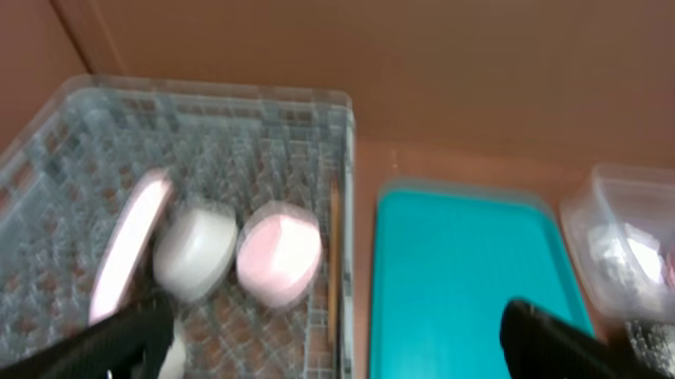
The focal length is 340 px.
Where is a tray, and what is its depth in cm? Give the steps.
Position in the image: (469, 248)
Edges: (373, 280), (575, 280)
Apparent size = 575 - 373 = 202 px
Actual size ~ 30.9 cm
Depth = focal length * actual size / apparent size = 340 * 30.9 / 202 = 52.0 cm
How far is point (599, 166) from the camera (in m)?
0.703
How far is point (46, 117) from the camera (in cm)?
54.0
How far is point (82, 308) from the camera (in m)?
0.428
